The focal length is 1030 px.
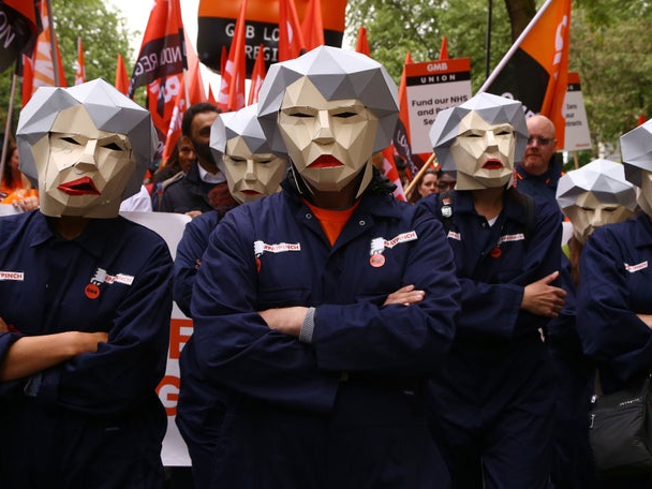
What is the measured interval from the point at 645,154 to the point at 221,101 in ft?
20.5

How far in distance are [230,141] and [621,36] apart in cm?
2951

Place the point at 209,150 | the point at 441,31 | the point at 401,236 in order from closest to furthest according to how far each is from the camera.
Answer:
the point at 401,236 < the point at 209,150 < the point at 441,31

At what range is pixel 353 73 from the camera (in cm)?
377

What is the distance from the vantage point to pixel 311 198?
3892 millimetres

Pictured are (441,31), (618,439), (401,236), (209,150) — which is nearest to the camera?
(401,236)

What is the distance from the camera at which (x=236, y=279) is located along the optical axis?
11.9ft

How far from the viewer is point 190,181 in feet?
22.1

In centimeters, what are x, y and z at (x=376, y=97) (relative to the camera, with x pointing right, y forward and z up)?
(19, 383, 55)

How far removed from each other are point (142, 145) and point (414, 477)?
5.97 feet

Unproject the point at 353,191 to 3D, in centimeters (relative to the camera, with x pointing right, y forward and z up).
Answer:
(10, 392, 20)

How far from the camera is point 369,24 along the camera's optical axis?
3304 cm

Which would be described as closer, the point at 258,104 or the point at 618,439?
the point at 258,104

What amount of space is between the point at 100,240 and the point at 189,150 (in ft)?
12.3

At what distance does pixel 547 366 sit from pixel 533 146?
304 centimetres

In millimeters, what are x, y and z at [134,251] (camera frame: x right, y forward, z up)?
(-779, 4180, -28)

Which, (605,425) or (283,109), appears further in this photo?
(605,425)

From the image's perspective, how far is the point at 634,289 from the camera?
5.03 meters

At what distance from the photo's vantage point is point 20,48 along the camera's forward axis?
24.7 ft

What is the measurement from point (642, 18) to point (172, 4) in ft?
84.1

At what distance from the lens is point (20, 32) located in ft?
24.5

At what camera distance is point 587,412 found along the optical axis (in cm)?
593

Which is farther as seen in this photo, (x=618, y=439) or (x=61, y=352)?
(x=618, y=439)
